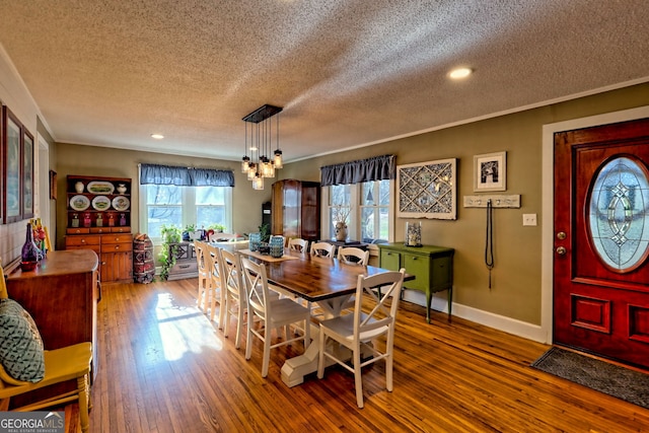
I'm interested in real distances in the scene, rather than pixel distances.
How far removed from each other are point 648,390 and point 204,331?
12.7ft

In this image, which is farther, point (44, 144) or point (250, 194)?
point (250, 194)

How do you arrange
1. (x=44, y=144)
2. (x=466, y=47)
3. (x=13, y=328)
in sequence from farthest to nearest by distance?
(x=44, y=144) → (x=466, y=47) → (x=13, y=328)

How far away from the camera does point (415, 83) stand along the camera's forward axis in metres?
2.69

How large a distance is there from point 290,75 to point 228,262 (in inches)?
73.6

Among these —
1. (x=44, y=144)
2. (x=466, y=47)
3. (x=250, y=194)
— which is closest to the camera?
(x=466, y=47)

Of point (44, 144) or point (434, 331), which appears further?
point (44, 144)

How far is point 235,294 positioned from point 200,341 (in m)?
0.61

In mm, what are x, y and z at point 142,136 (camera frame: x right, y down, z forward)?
(-2783, -1225, 4828)

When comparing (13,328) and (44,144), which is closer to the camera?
(13,328)

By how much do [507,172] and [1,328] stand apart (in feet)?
13.8

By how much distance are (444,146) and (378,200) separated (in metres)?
1.36

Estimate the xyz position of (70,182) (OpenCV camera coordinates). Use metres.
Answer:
(-4.30, -0.58, 5.35)

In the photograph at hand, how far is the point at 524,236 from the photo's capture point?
334 centimetres

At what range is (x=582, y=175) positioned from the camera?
2965 mm

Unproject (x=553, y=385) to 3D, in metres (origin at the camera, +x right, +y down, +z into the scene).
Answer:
(1.75, 1.30, 2.42)

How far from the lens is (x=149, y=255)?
18.4 feet

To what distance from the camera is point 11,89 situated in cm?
244

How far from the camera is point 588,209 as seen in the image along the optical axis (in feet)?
9.66

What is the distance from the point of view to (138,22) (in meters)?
1.82

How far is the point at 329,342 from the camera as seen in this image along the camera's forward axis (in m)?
2.69

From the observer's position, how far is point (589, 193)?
2930mm

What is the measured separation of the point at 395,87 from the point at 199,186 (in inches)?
193
